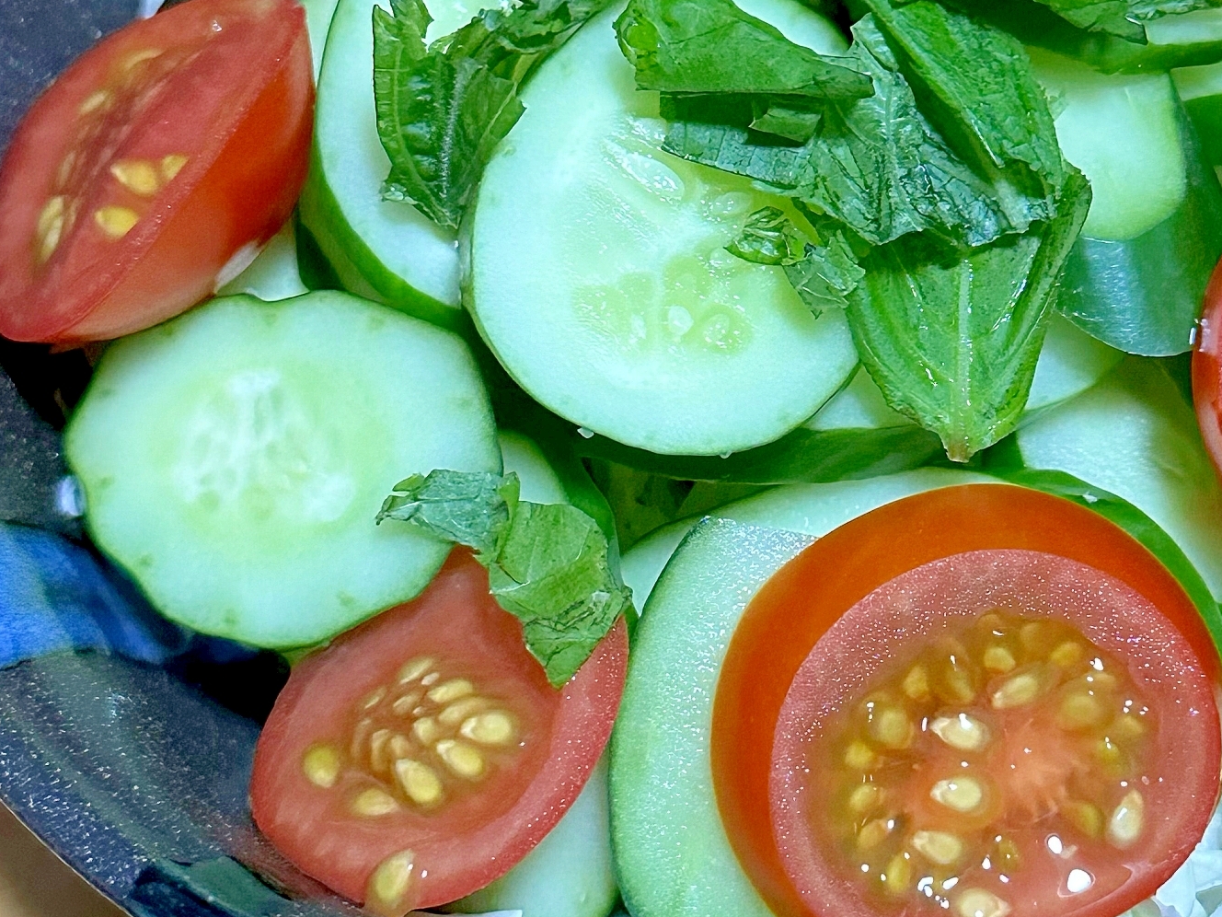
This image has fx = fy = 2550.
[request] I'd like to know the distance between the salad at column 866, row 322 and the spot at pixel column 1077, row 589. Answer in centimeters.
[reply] 2.8 cm
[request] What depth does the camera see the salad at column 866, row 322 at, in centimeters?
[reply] 20.9 cm
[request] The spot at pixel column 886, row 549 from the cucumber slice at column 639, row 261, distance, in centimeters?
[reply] 3.2 cm
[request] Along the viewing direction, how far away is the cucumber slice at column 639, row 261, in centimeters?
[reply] 21.4 cm
